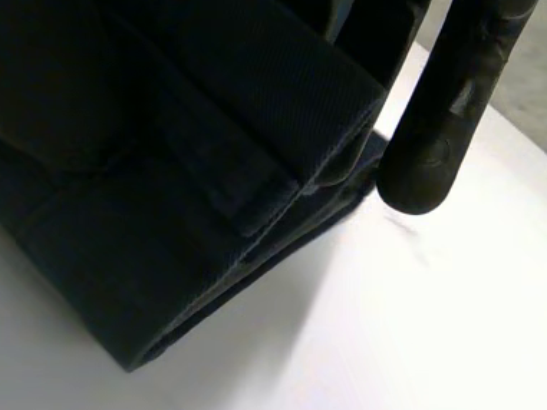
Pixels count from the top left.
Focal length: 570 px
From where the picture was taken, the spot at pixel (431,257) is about 10 inches away.
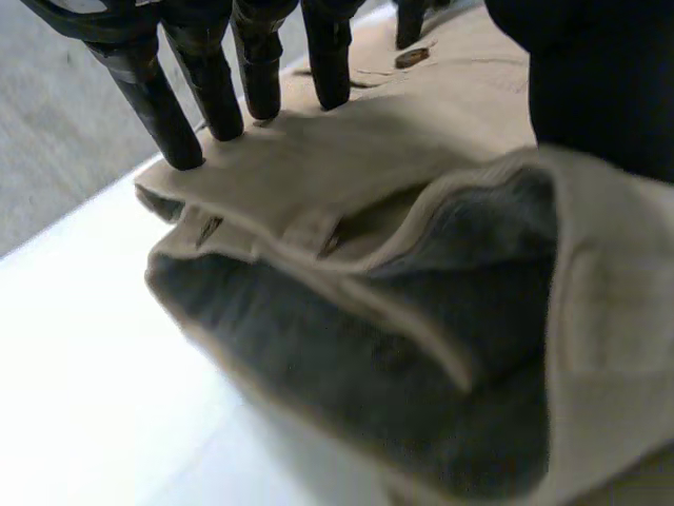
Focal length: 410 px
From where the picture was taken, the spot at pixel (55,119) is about 21 inches away.
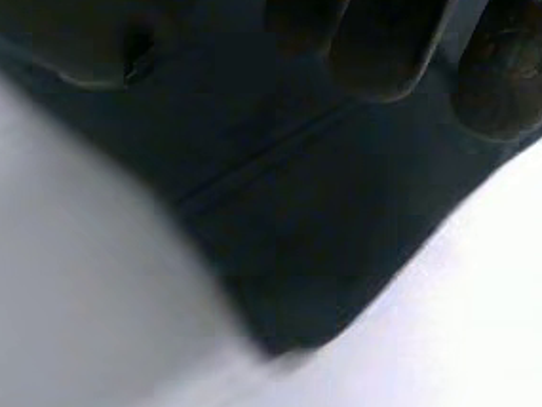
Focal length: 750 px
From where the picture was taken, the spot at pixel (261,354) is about 6 inches away.
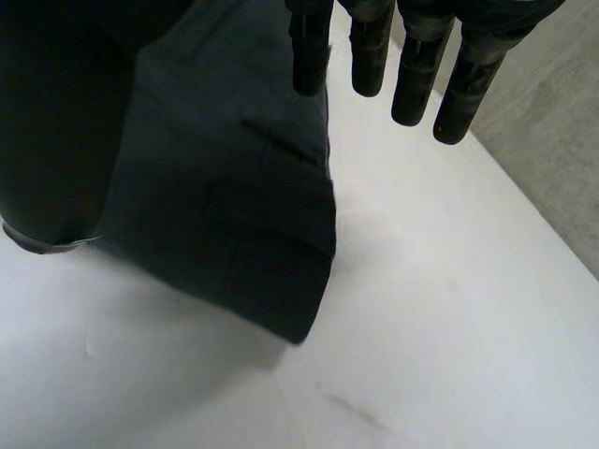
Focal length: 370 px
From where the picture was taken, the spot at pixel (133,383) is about 6 inches away.
